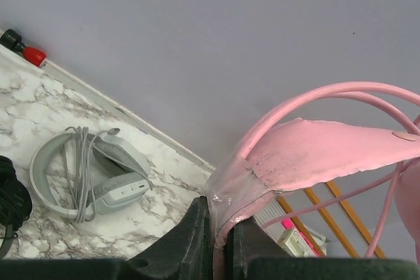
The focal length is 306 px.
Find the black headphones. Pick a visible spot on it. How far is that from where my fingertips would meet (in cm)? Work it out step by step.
Where the fingertips would meet: at (223, 205), depth: about 14.9 cm
Black headphones: at (5, 202), depth: about 45.1 cm
Forward = object depth - fingertip depth = 45.1 - 14.9 = 30.2 cm
Right of the fingertips: about -34.0 cm
Down from the fingertips: about 3.4 cm
Total distance = sqrt(forward^2 + right^2 + down^2) = sqrt(30.2^2 + (-34.0)^2 + 3.4^2) = 45.6 cm
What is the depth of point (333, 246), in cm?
107.4
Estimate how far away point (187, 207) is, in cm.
74.7
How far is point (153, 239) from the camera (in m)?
0.654
